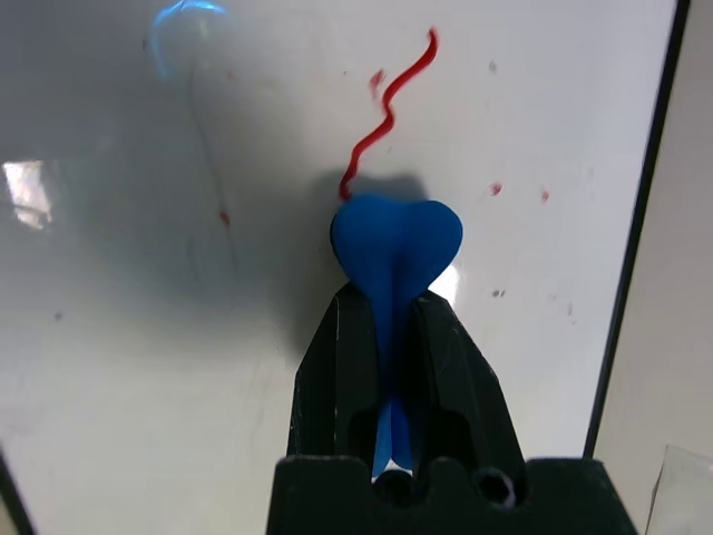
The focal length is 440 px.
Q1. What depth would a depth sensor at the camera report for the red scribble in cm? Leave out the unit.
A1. 11.3

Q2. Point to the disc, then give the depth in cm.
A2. Disc not visible.

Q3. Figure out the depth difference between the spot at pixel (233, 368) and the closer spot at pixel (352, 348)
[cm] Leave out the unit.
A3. 3.6

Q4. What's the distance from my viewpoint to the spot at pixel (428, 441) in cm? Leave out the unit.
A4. 8.5

